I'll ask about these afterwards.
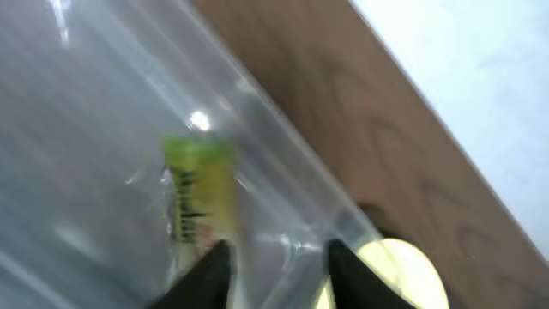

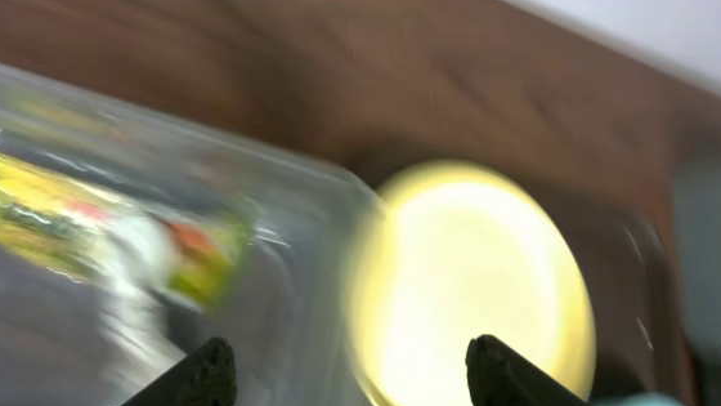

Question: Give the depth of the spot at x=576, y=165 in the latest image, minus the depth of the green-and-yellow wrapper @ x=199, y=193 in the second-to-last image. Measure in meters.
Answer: 0.159

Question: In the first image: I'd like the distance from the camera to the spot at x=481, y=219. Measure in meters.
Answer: 0.404

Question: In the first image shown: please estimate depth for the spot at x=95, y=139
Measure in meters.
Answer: 0.196

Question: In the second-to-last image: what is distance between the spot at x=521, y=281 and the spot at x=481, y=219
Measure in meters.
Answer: 0.132

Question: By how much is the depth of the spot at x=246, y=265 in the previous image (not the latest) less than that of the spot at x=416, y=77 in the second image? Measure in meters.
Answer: 0.098

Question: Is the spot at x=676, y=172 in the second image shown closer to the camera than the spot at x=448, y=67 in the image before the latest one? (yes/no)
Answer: no

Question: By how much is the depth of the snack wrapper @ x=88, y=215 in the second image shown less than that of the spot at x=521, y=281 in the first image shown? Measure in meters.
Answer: 0.228

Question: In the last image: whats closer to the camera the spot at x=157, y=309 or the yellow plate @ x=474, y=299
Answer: spot at x=157, y=309

